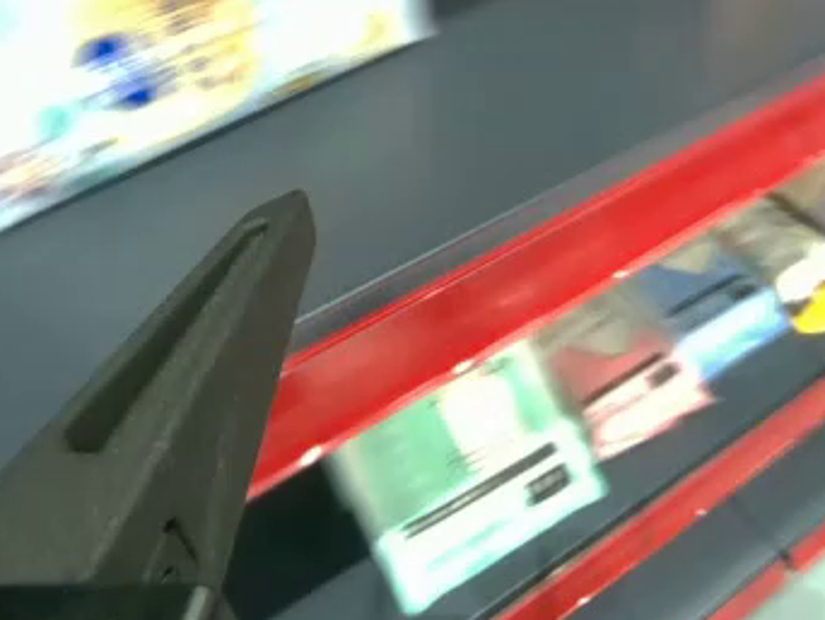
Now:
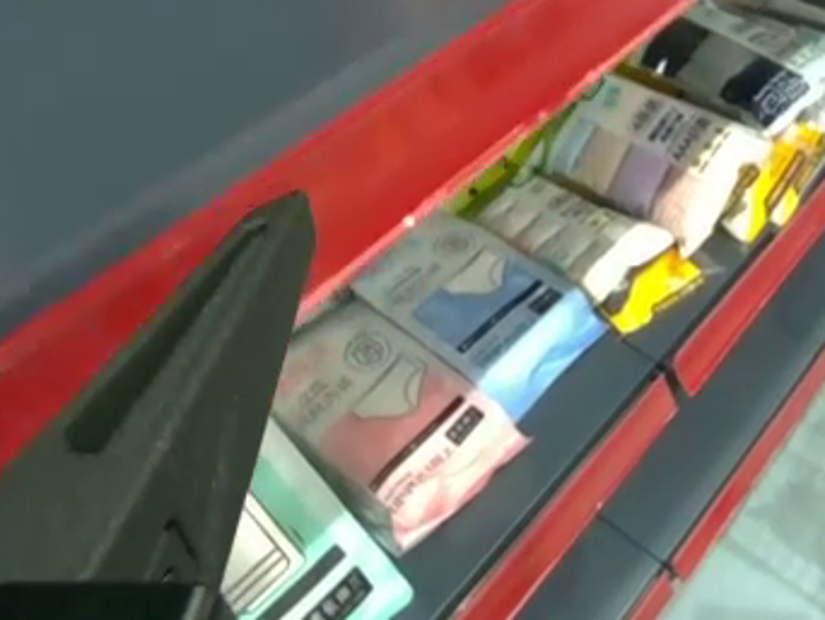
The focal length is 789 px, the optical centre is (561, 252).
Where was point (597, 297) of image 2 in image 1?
[784, 298]
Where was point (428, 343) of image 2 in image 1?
[638, 305]
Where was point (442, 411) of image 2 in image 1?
[644, 360]
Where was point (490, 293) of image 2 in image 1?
[697, 275]
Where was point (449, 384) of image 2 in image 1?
[653, 341]
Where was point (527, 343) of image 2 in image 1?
[721, 323]
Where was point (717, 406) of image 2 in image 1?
out of view
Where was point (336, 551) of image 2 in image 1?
[551, 446]
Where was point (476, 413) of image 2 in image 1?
[672, 369]
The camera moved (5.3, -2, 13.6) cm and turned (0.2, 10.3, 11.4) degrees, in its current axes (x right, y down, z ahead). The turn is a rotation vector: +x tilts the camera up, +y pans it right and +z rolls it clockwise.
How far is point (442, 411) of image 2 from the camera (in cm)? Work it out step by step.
Same point in image 1: (644, 360)
Lens distortion: small
Corrected for the turn = (644, 360) rotated by (-0.2, -10.3, -11.4) degrees = (523, 358)
Parallax in x = 523 − 442 = 81 px
Pixels from centre = 523 − 561 = -38 px
Depth = (focal length × move right − pixels from centre × move ahead) ÷ parallax = (789 × 5.3 − (-38) × 13.6) ÷ 81 = (4181.7 − (-516.8)) ÷ 81 = 4698.5 ÷ 81 = 58.0 cm
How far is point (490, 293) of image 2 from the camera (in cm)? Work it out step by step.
Same point in image 1: (697, 275)
Lens distortion: small
Corrected for the turn = (697, 275) rotated by (-0.2, -10.3, -11.4) degrees = (557, 264)
Parallax in x = 557 − 490 = 67 px
Pixels from centre = 557 − 561 = -4 px
Depth = (focal length × move right − pixels from centre × move ahead) ÷ parallax = (789 × 5.3 − (-4) × 13.6) ÷ 67 = (4181.7 − (-54.4)) ÷ 67 = 4236.1 ÷ 67 = 63.2 cm
